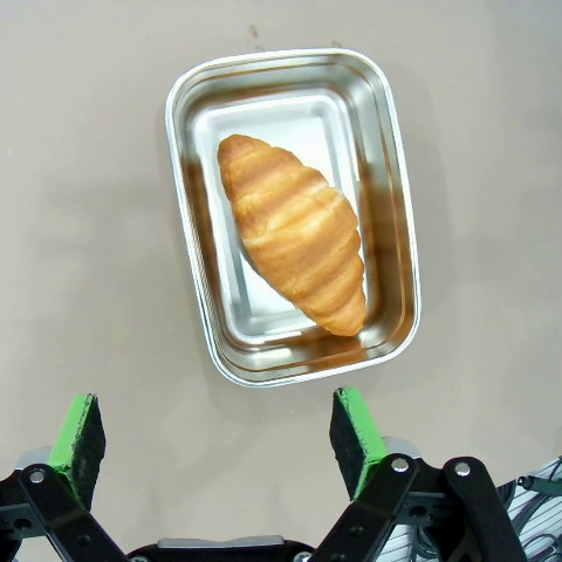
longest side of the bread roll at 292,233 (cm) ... 13
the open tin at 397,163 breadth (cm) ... 14
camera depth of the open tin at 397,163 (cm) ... 25
